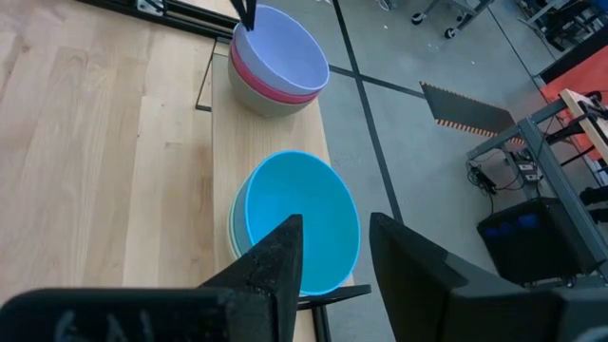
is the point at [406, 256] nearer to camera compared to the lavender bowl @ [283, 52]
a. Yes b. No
a
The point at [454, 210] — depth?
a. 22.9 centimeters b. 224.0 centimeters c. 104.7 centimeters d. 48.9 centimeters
b
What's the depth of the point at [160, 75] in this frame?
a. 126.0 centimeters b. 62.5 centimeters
b
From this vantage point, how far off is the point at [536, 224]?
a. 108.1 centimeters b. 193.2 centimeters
b
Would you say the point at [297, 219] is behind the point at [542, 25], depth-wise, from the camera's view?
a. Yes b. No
b
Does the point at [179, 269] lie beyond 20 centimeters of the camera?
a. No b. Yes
b
